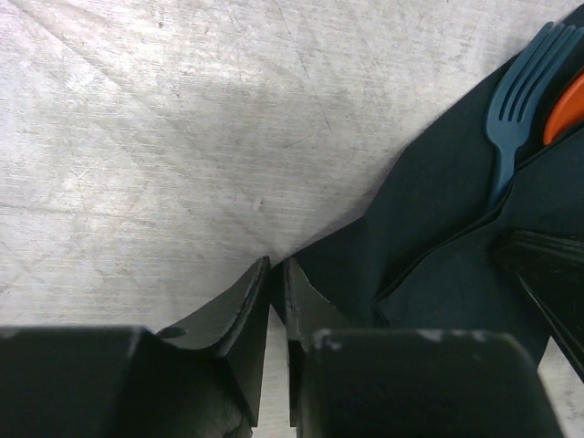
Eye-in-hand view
How far ahead of the fingertips is the slim orange plastic spoon, measured along the gripper's pointing direction in centimeters?
5 cm

How far do I need to slide sideways to line up with the slim orange plastic spoon in centimeters?
12 cm right

